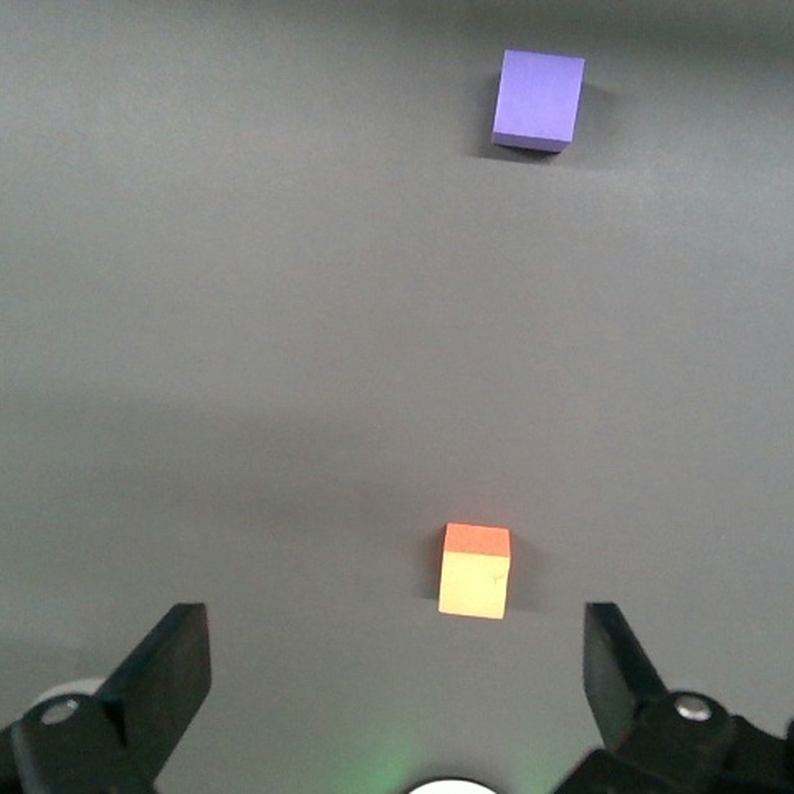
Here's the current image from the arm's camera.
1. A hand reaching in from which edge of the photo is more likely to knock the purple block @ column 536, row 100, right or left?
right
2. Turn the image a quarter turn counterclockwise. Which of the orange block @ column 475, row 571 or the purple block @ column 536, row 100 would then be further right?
the orange block
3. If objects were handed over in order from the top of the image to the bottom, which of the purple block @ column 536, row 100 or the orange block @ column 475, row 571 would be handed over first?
the purple block
